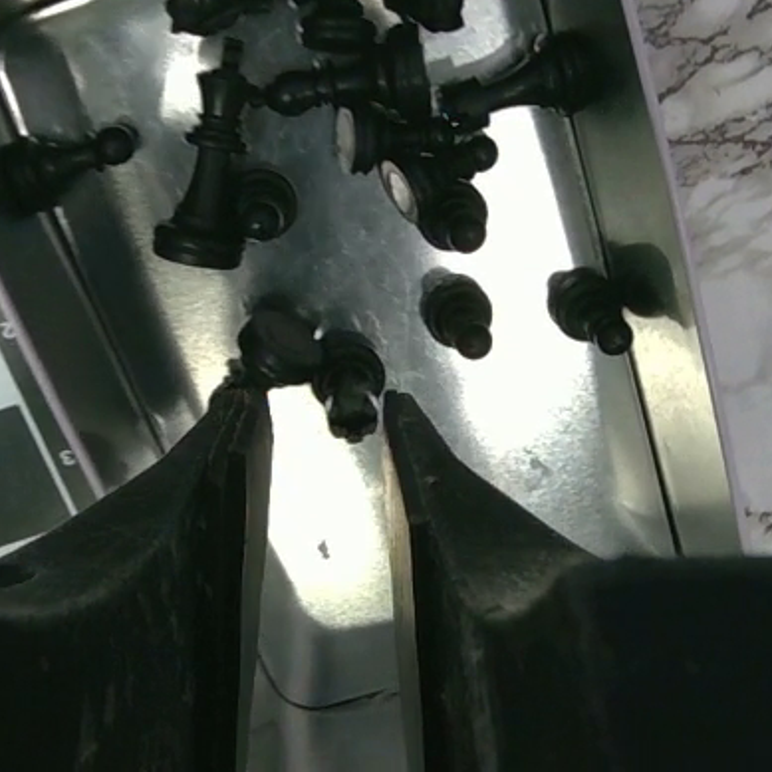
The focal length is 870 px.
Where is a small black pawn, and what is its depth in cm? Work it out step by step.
Position in the image: (457, 314)
Edges: (456, 274), (456, 350)
Span in pixels = 350 - 274 = 76 px
True span ≈ 1.8 cm
Depth = focal length × true span / span in pixels = 870 × 1.8 / 76 = 20.6 cm
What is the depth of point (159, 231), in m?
0.177
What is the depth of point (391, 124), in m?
0.177
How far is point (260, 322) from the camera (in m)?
0.189
